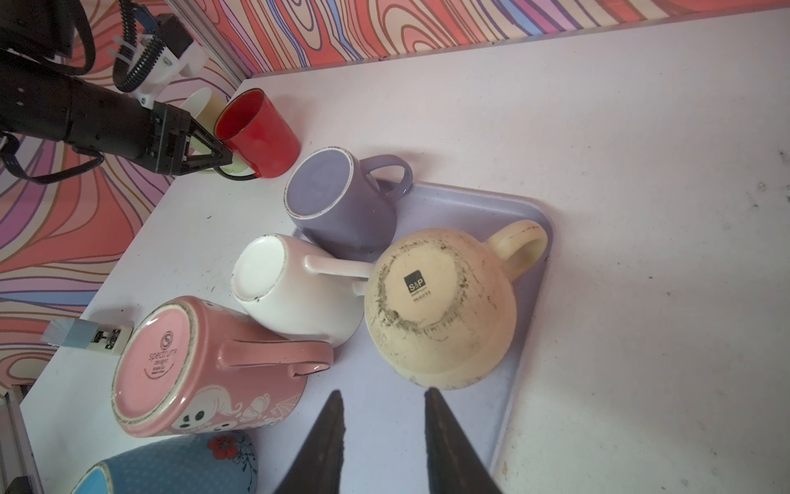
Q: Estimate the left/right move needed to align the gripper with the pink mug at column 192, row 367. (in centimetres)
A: 11.5 centimeters to the left
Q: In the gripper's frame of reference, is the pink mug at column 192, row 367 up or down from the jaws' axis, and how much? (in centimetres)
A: 5.5 centimeters down
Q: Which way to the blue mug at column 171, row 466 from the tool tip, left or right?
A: left
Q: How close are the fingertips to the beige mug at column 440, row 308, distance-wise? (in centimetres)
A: 7.0 centimeters
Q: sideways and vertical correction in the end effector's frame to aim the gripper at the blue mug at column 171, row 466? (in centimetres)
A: 14.9 centimeters to the left / 13.6 centimeters down
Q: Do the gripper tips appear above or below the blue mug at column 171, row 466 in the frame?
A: above
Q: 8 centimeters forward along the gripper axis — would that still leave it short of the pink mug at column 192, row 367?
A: no
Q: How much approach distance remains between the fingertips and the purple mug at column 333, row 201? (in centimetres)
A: 15.7 centimeters
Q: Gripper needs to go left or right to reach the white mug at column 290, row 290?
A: left
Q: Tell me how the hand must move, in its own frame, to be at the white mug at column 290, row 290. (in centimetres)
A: 6.1 centimeters to the left / 2.9 centimeters down / 10.3 centimeters forward
